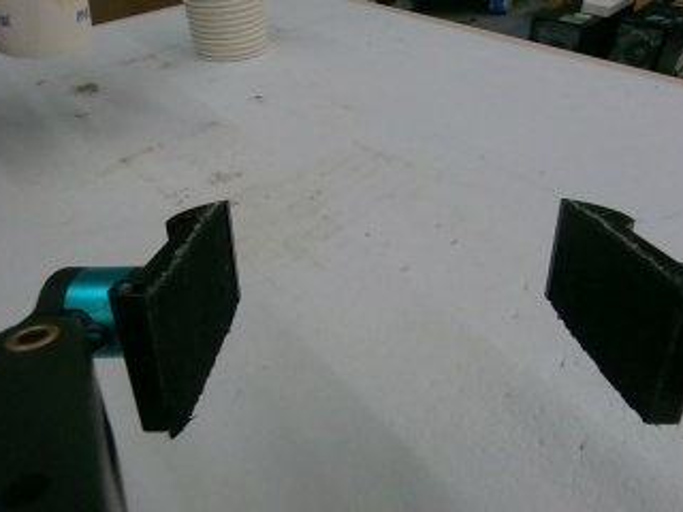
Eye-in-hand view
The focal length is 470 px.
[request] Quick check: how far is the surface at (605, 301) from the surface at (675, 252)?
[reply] About 173 mm.
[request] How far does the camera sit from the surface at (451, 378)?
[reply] About 178 mm.
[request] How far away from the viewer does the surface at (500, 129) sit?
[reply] About 319 mm.
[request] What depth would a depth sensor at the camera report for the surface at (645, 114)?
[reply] About 327 mm.
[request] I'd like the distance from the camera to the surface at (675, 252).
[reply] About 222 mm.
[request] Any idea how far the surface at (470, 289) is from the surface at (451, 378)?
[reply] About 50 mm.
